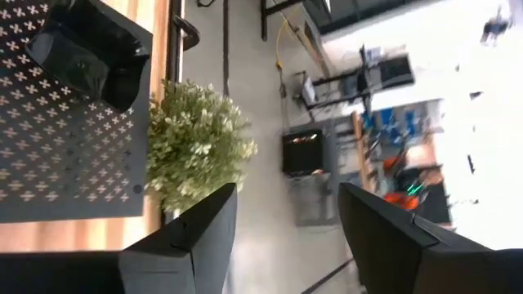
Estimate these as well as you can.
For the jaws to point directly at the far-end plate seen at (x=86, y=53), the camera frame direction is up.
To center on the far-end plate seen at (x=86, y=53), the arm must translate left.
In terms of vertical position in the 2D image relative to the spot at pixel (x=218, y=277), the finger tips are further up.
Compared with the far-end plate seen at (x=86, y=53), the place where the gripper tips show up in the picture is lower.
